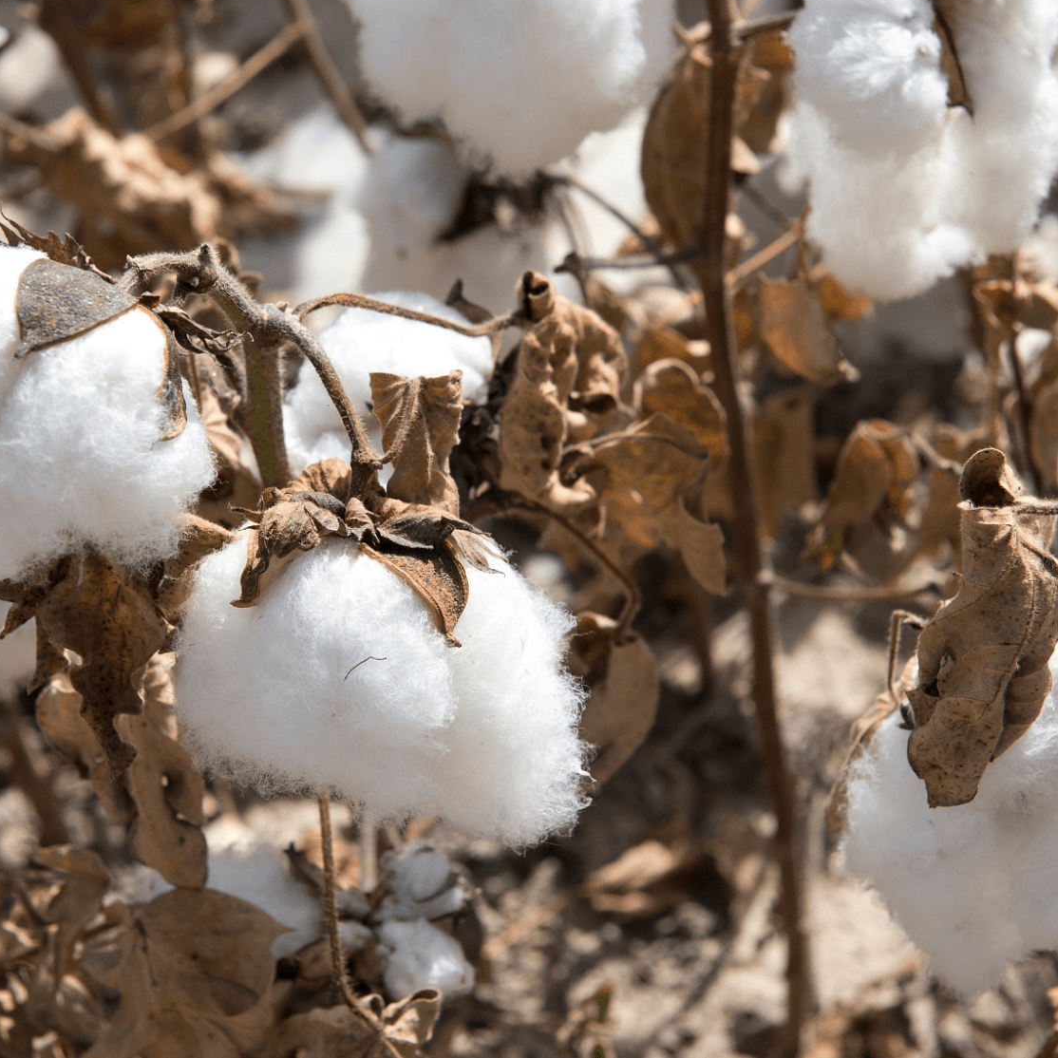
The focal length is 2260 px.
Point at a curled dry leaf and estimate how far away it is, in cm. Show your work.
Position in the image: (986, 639)
Edges: (952, 803), (1007, 462)
Size in the image = sqrt((1007 - 952)**2 + (803 - 462)**2) = 345 px
Physical size ~ 6.0 cm
Distance from the camera = focal length * physical size / size in the image = 2260 * 6.0 / 345 = 39.3 cm
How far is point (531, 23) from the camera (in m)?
0.444
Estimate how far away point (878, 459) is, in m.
0.581
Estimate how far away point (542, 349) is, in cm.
45.7
